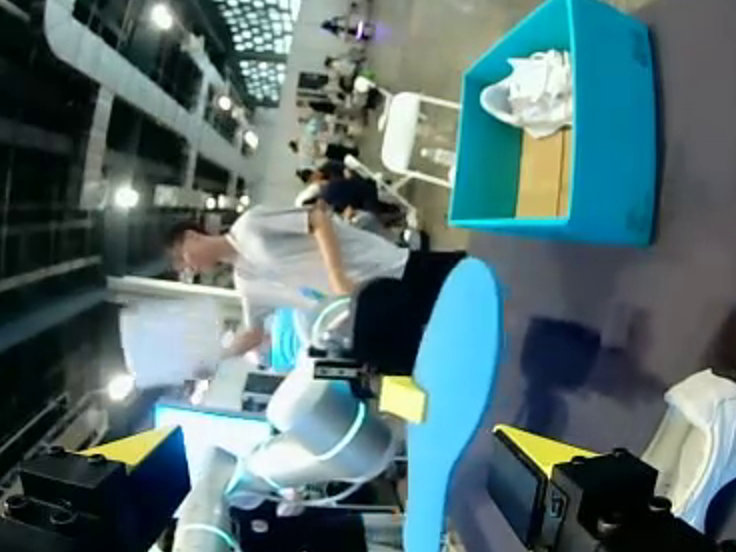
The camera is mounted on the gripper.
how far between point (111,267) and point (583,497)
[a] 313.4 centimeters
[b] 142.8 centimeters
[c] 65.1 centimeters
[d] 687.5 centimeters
d
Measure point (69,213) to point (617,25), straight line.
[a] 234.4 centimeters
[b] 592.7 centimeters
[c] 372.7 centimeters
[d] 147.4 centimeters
b
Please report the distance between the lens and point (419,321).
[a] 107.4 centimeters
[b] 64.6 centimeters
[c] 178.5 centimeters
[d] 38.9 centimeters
d
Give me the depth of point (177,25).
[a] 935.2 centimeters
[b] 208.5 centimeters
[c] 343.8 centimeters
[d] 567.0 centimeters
d
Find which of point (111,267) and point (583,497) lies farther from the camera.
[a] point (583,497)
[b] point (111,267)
b
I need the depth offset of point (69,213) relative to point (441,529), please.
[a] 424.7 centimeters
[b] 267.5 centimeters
a
